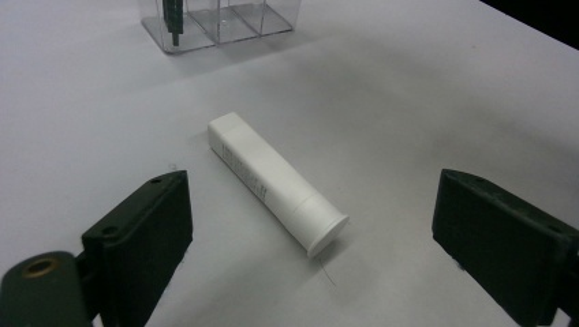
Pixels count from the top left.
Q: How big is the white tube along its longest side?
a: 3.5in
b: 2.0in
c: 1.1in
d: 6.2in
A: a
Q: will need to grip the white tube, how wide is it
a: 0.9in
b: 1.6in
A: a
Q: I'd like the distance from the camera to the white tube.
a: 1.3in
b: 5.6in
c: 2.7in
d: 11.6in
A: b
